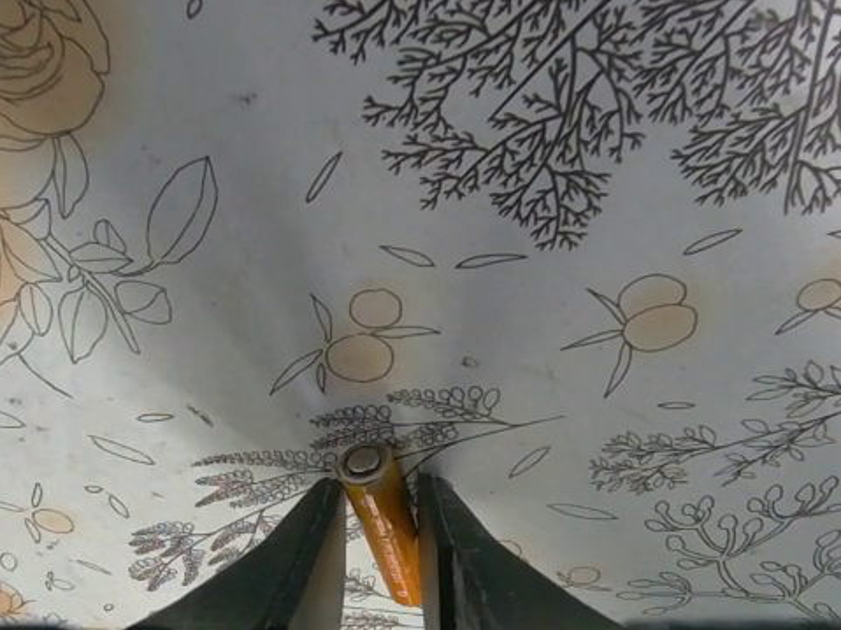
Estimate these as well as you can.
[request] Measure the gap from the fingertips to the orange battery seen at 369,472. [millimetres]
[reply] 10 millimetres
